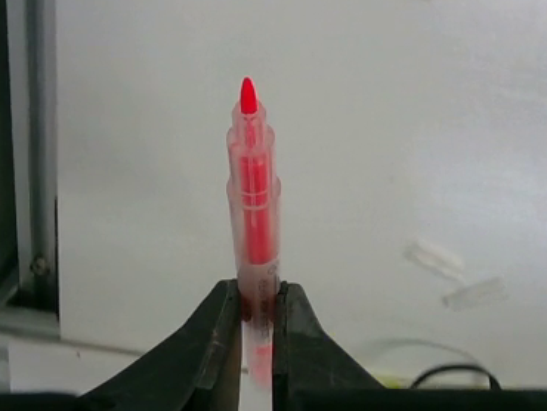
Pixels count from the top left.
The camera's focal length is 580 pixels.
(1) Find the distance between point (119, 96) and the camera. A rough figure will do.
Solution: About 28 centimeters.
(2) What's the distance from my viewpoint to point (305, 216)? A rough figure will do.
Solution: About 31 centimeters.
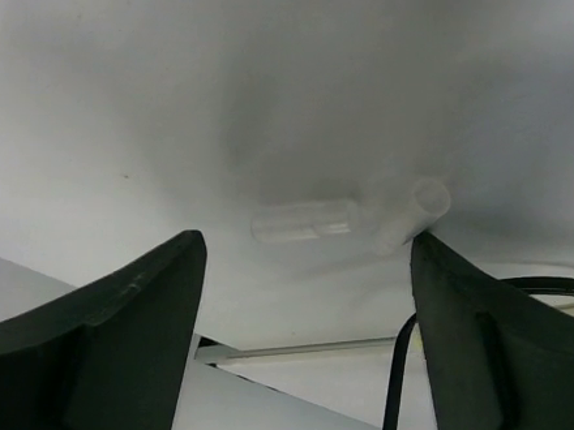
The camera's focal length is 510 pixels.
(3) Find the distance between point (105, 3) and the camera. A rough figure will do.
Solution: About 10 centimeters.
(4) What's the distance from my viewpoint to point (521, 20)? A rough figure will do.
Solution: About 8 centimeters.
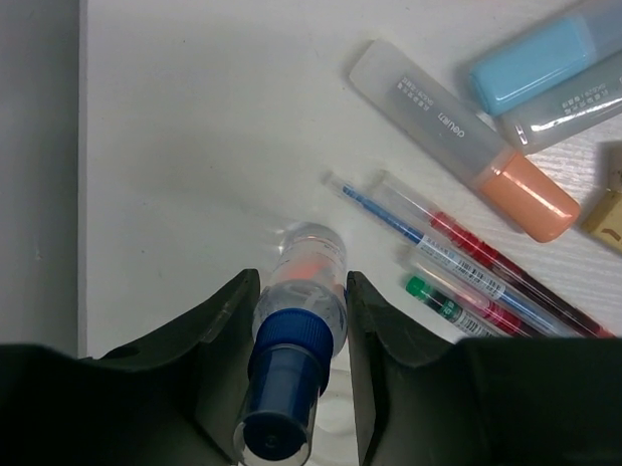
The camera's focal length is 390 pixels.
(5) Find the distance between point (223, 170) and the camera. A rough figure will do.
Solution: About 20 centimeters.
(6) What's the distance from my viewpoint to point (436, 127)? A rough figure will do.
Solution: About 17 centimeters.
